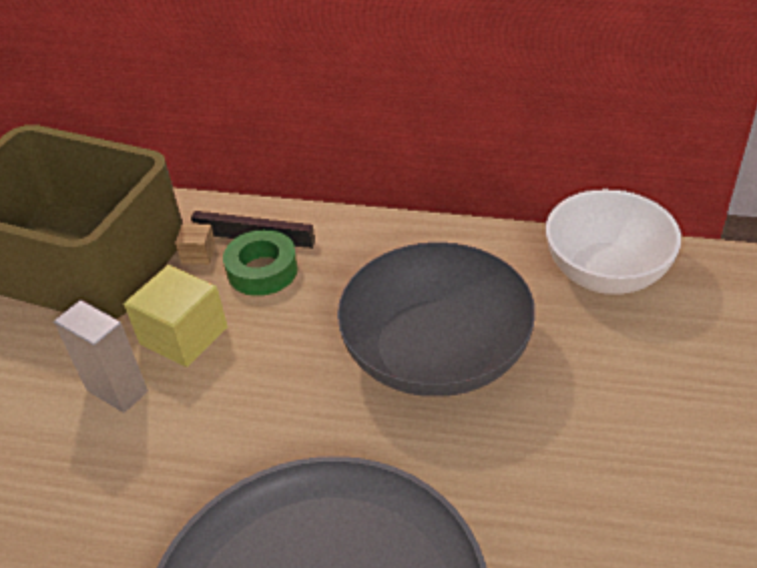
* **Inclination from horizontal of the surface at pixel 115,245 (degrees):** 90
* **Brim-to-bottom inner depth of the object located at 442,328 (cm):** 3.6
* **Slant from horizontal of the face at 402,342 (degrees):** 0
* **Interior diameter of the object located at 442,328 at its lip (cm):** 13.7
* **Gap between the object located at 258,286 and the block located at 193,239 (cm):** 1.6
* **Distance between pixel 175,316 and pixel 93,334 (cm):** 6.2
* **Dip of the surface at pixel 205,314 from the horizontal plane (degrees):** 89
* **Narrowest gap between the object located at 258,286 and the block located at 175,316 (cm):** 3.4
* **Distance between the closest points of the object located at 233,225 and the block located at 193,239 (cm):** 1.0
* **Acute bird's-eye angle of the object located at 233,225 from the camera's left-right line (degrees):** 14
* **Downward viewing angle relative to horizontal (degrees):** 44
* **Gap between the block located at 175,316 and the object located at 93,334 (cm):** 2.8
